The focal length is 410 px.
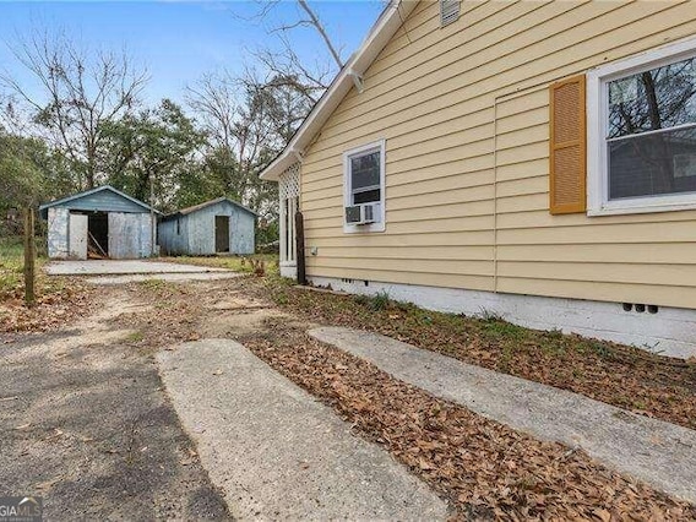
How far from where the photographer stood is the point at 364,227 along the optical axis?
22.5 ft

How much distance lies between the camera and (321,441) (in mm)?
2172

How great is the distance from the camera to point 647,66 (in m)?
3.66

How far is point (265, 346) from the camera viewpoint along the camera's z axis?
393 centimetres

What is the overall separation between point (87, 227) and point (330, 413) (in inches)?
806

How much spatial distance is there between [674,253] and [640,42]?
75.7 inches

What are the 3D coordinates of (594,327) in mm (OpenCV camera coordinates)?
(2457, 665, 4063)

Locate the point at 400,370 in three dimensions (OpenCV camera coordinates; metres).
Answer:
(0.42, 0.88, 3.30)

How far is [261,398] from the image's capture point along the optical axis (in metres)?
2.73

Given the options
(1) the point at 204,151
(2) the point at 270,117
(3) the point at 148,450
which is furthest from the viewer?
(1) the point at 204,151

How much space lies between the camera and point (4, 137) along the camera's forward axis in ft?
71.5

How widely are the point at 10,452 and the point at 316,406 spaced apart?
5.19 ft

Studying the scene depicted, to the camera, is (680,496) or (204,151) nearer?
(680,496)

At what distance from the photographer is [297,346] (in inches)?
156

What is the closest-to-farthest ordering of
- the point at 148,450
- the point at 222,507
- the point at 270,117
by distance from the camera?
the point at 222,507
the point at 148,450
the point at 270,117

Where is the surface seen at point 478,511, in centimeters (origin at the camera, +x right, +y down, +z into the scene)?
(52, 100, 164)

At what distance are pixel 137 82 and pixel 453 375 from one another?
29.3 m

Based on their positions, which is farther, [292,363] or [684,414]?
[292,363]

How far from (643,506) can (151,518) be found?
196cm

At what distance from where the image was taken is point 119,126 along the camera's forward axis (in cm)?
2458

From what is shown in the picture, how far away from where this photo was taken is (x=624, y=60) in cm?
376

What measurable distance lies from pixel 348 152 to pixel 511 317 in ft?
13.3

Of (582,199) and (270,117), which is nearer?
(582,199)
